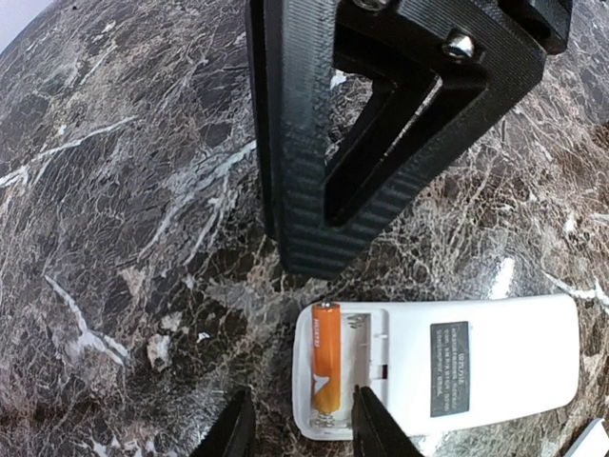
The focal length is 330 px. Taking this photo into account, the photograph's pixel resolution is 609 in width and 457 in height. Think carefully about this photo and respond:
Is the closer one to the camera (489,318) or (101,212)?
(489,318)

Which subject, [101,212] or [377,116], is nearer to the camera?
[377,116]

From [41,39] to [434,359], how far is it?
405 mm

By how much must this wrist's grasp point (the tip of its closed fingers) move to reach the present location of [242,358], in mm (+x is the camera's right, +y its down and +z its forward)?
(-25, 0, 37)

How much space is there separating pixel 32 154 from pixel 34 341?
12.5 centimetres

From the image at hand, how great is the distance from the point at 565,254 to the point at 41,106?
36.2 centimetres

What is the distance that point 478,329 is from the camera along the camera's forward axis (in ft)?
0.36

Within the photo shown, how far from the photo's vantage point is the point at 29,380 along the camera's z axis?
125 mm

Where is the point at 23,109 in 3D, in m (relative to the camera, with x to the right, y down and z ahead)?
(-0.220, -0.096, 0.186)

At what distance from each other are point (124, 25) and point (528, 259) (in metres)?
0.33

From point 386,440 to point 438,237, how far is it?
0.10m

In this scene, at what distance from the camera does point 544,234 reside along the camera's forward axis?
14.0 cm

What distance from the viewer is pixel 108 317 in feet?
0.45

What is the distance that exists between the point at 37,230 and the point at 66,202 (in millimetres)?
27

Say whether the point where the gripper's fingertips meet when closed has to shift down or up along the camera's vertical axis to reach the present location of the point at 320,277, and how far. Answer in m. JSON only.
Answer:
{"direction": "up", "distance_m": 0.042}

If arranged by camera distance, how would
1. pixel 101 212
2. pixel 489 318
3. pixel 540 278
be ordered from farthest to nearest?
pixel 101 212 → pixel 540 278 → pixel 489 318

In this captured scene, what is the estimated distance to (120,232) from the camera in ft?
0.49

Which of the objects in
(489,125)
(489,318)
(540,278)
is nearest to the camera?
(489,125)

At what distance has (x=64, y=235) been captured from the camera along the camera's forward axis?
0.15 m

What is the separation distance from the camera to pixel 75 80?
189 millimetres

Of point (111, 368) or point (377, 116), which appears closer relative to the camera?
point (377, 116)

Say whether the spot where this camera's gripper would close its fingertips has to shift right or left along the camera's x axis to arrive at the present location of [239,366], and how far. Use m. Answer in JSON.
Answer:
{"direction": "left", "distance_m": 0.027}

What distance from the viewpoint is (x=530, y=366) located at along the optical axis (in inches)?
4.12

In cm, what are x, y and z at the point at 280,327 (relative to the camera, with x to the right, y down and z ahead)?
(-0.7, 4.1, 13.3)

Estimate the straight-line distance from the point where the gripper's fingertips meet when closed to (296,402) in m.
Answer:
0.02

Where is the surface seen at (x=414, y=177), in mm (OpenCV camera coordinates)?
(27, -12, 70)

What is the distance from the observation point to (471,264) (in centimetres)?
13.7
